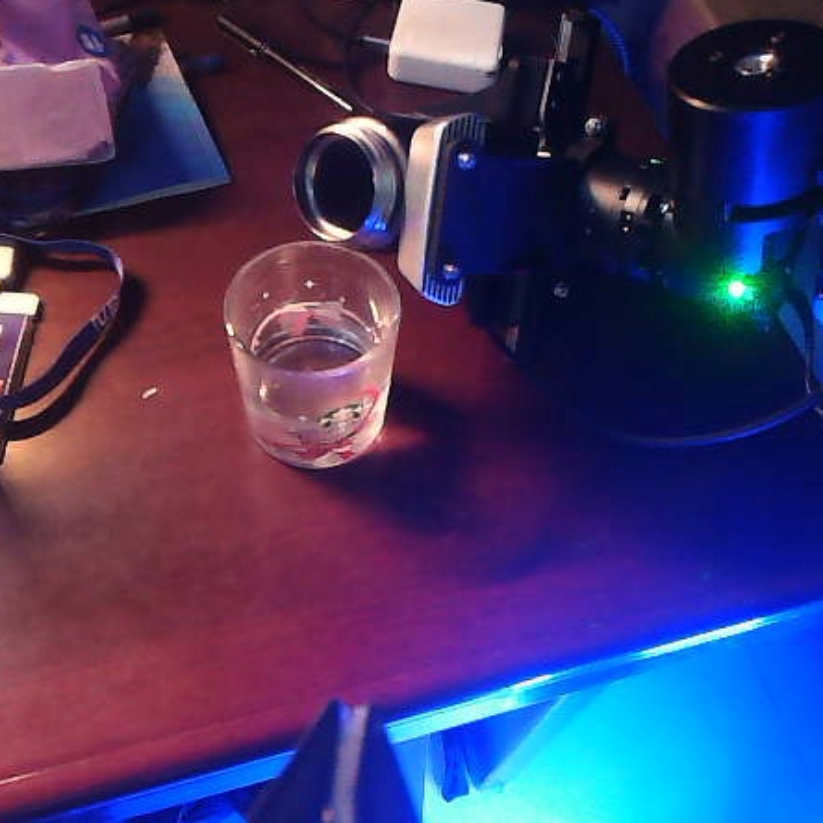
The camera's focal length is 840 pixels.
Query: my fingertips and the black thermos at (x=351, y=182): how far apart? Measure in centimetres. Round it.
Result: 30
